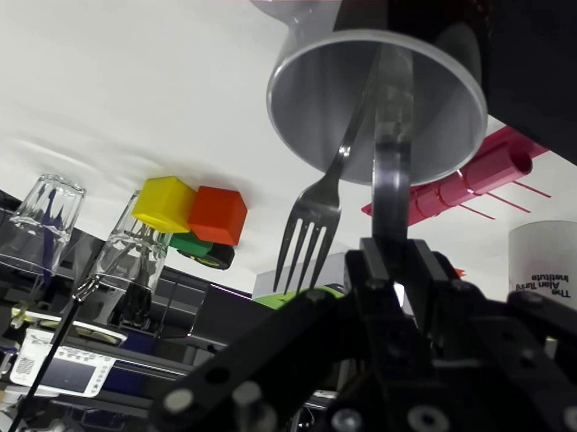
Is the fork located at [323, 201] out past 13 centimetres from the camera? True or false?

True.

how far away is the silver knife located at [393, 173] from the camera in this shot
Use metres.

0.16 metres.

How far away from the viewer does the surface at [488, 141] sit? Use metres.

0.30 metres.

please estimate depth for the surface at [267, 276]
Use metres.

0.73 metres.

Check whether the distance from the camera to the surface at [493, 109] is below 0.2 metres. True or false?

False.

